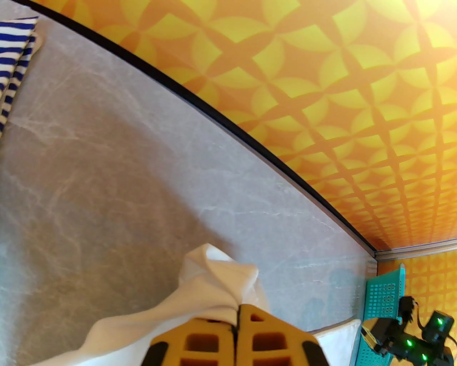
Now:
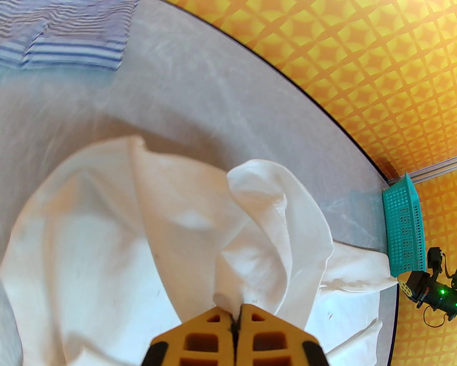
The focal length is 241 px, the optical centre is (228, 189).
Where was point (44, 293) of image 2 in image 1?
out of view
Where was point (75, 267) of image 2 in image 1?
out of view
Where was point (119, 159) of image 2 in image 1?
out of view
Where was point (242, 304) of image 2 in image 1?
on the gripper
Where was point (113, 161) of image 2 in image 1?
out of view
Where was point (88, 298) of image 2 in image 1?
out of view
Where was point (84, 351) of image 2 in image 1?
out of view
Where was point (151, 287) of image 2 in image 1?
out of view
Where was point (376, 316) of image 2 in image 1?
out of view
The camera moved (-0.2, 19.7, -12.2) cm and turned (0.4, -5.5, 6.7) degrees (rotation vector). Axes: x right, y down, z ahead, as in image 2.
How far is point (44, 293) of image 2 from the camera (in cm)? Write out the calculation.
Same point in image 1: out of view, so can't triangulate
Depth ≈ 12.0 cm
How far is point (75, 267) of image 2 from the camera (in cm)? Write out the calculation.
Same point in image 1: out of view, so can't triangulate
Depth ≈ 14.5 cm
